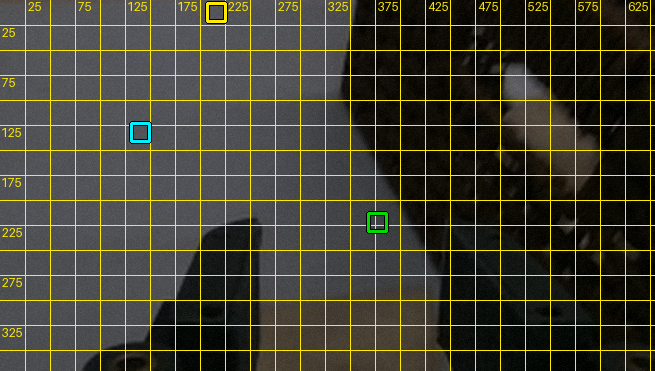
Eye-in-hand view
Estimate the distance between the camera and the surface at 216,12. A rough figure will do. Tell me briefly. About 39 centimetres from the camera.
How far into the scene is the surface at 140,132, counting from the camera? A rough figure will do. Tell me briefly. It's roughly 29 centimetres from the lens.
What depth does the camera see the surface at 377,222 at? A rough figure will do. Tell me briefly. About 27 centimetres from the camera.
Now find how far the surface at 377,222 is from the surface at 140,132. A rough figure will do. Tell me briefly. My estimate is 13 centimetres.
